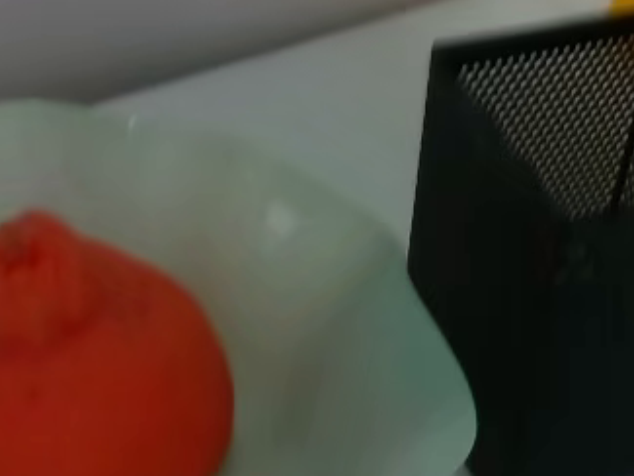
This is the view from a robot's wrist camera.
How far into the scene is point column 250, row 86, counting from the camera? Approximately 46.2 centimetres.
Determine whether the orange at column 67, row 395 is positioned at a distance of less than 10 centimetres from the camera. Write 1 for yes and 0 for no. 0
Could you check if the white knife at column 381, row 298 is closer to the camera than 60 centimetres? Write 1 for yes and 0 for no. I don't see a white knife.
